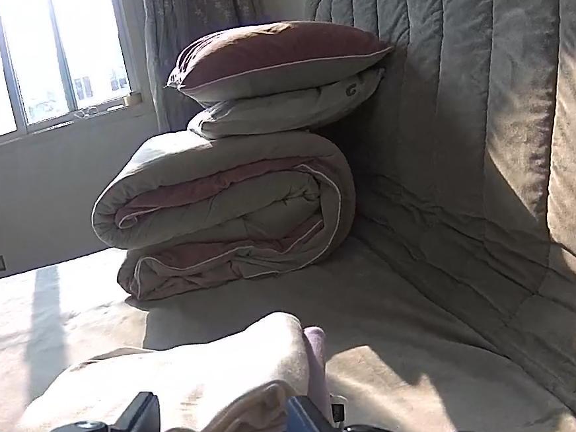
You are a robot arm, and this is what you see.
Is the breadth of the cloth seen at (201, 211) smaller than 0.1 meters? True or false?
False

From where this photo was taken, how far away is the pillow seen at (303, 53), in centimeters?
About 83.6 centimeters

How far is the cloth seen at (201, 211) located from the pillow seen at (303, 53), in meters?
About 0.360 meters

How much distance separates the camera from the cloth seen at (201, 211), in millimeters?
About 932 millimeters

